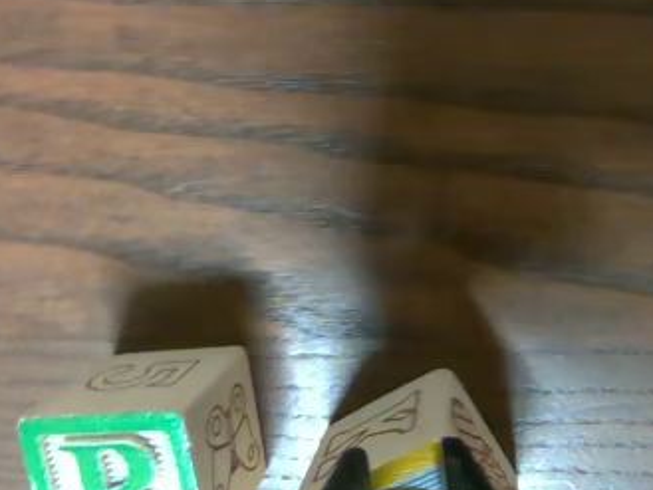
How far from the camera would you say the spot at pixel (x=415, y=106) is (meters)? 0.115 meters
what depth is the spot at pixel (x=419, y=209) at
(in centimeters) 11.9 centimeters
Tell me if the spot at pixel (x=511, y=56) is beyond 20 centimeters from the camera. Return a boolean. False
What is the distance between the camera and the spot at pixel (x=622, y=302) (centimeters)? 11.3 centimeters
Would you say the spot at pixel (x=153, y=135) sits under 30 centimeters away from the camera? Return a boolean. True
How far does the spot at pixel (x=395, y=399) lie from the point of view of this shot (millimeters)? 119 millimeters
